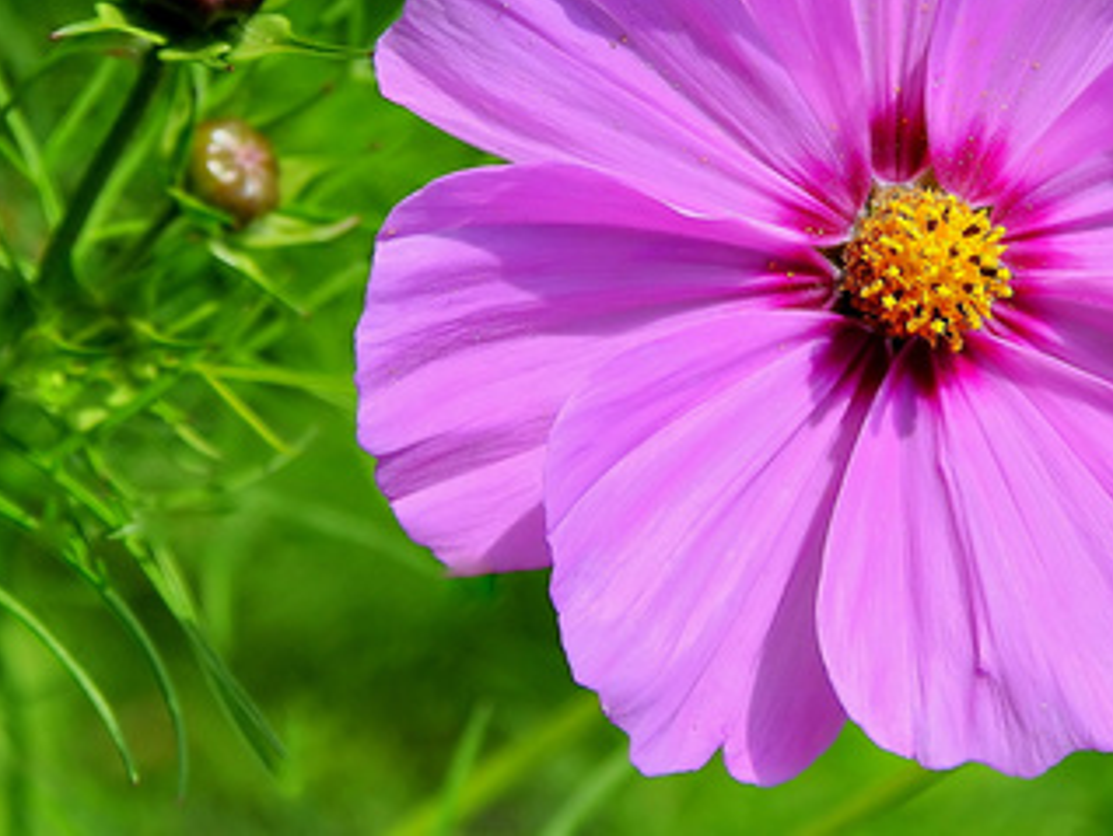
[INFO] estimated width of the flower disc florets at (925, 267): 1.2 cm
